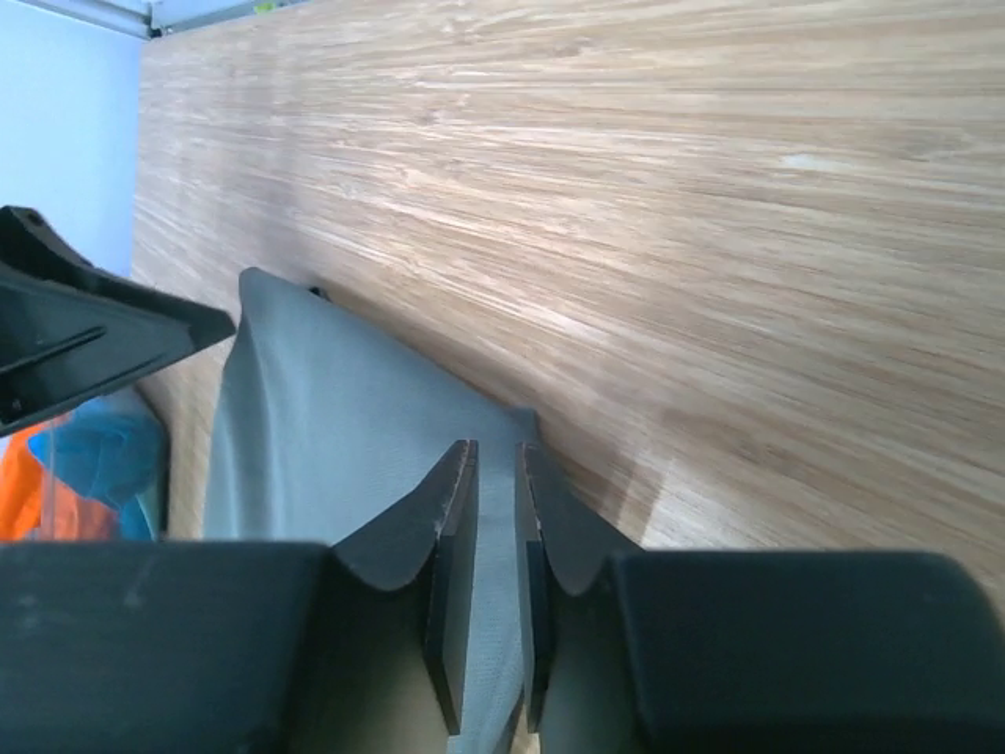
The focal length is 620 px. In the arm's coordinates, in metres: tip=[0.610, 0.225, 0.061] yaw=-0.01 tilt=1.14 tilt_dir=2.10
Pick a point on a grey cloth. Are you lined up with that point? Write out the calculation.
Grey cloth: at (333, 420)
Going straight down, the gripper lands at: (593, 442)
Error right in the picture ~ -0.124 m
Error up in the picture ~ 0.002 m
Picture right, in the arm's axes = (cos(yaw), sin(yaw)) = (cos(-0.01), sin(-0.01)) = (1.000, -0.010)
Picture up, in the arm's axes = (-sin(yaw), cos(yaw)) = (0.010, 1.000)
Move = error right * picture right + error up * picture up = -0.124 * (1.000, -0.010) + 0.002 * (0.010, 1.000) = (-0.124, 0.003) m
Target = tip + move = (0.610, 0.225) + (-0.124, 0.003) = (0.486, 0.228) m
Distance to move = sqrt((-0.124)**2 + 0.003**2) = 0.124 m
Lined up (within 0.02 m)? 0.124 >= 0.02, so no
